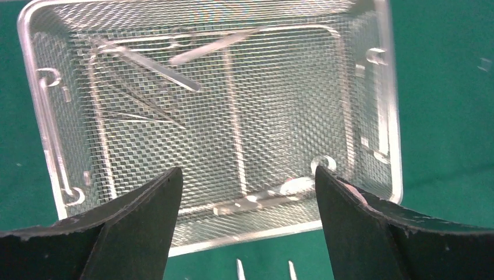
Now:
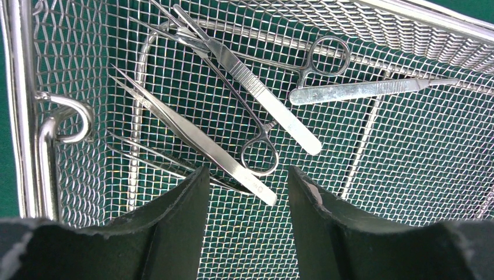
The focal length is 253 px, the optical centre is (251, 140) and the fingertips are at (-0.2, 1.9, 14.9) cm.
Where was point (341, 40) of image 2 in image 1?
[184, 27]
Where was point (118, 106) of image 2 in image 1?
[83, 93]
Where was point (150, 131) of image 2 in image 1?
[106, 102]
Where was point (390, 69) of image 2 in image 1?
[224, 32]
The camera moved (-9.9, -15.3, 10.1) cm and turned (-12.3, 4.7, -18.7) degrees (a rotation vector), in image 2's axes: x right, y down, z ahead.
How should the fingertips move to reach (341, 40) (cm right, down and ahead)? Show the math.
Match in image 1: (184, 27)
Lens distortion: small
With the camera's turn undone = (184, 27) rotated by (12.3, -4.7, 18.7) degrees = (207, -72)
Disparity in x = 207 − 341 = -134 px
Pixels from centre = 207 − 251 = -44 px
Depth = (focal length × move right − pixels from centre × move ahead) ÷ disparity = (253 × (-9.9) − (-44) × 10.1) ÷ (-134) = (-2504.7 − (-444.4)) ÷ (-134) = -2060.3 ÷ (-134) = 15.4 cm
Right of the camera = (x − centre x) × depth ÷ focal length = (341 − 251) × 15.4 ÷ 253 = 5.5 cm
Down from the camera = (y − centre y) × depth ÷ focal length = (40 − 140) × 15.4 ÷ 253 = -6.1 cm
From the fingertips = (right, down, depth) − fingertips = (5.5, -6.1, 15.4) − (-0.2, 1.9, 14.9) = (5.7, -8.0, 0.5) cm
Would the fingertips close on that exact spot? no
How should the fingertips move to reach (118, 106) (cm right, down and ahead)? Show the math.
Match in image 1: (83, 93)
Lens distortion: small
With the camera's turn undone = (83, 93) rotated by (12.3, -4.7, 18.7) degrees = (71, -36)
Disparity in y = -36 − 106 = -142 px
Pixels from centre = -36 − 140 = -176 px
Depth = (focal length × move down − pixels from centre × move ahead) ÷ disparity = (253 × (-15.3) − (-176) × 10.1) ÷ (-142) = (-3870.9 − (-1777.6)) ÷ (-142) = -2093.3 ÷ (-142) = 14.7 cm
Right of the camera = (x − centre x) × depth ÷ focal length = (118 − 251) × 14.7 ÷ 253 = -7.7 cm
Down from the camera = (y − centre y) × depth ÷ focal length = (106 − 140) × 14.7 ÷ 253 = -2.0 cm
From the fingertips = (right, down, depth) − fingertips = (-7.7, -2.0, 14.7) − (-0.2, 1.9, 14.9) = (-7.5, -3.9, -0.2) cm
Would the fingertips close on that exact spot? no
